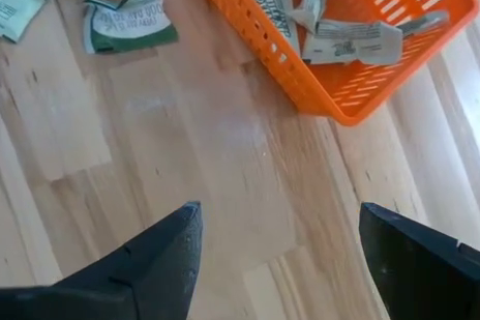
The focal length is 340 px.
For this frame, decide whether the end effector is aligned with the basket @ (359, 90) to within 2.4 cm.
No.
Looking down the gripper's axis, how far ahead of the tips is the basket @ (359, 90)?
Estimated 9.4 cm.
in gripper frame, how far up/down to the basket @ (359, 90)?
Move 2.5 cm up.
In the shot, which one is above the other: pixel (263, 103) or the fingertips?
Pixel (263, 103) appears above the fingertips in the shot.
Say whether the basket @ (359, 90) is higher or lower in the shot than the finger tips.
In the shot, the basket @ (359, 90) appears higher than the finger tips.
